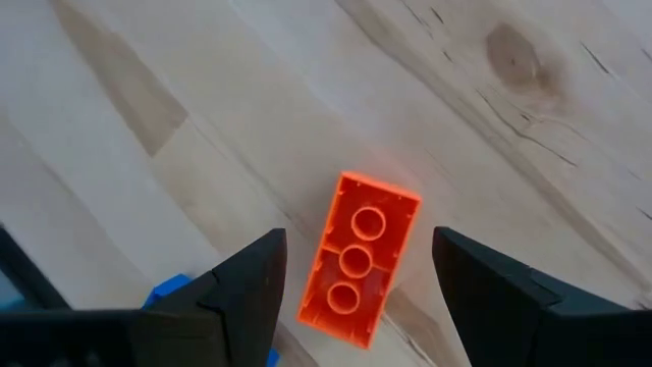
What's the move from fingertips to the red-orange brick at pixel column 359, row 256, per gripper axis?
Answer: left by 0.000 m, then down by 0.016 m, then forward by 0.015 m
